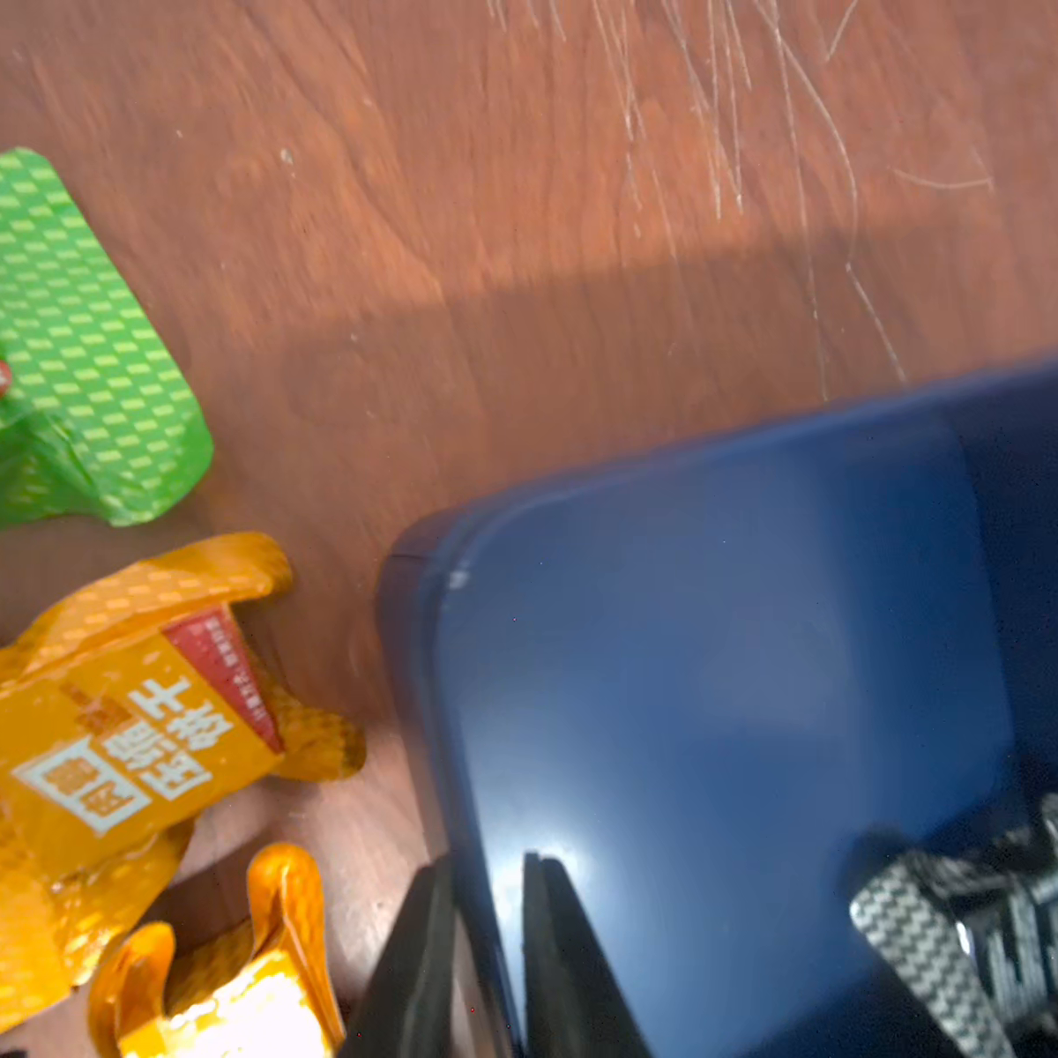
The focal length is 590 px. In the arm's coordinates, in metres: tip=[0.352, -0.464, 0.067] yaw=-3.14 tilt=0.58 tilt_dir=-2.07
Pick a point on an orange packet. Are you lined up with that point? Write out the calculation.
Orange packet: pixel (56, 751)
Where the gripper would land: (494, 878)
Error right in the picture ≈ -0.069 m
Error up in the picture ≈ 0.018 m
Picture right, in the arm's axes = (cos(yaw), sin(yaw)) = (cos(-3.14), sin(-3.14)) = (-1.000, -0.002)
Picture up, in the arm's axes = (-sin(yaw), cos(yaw)) = (0.002, -1.000)
Move = error right × picture right + error up × picture up = -0.069 × (-1.000, -0.002) + 0.018 × (0.002, -1.000) = (0.069, -0.018) m
Target = tip + move = (0.352, -0.464) + (0.069, -0.018) = (0.421, -0.482) m
Length of the move = √(0.069² + (-0.018)²) = 0.071 m
Lined up (within 0.02 m)? 0.071 ≥ 0.02, so no
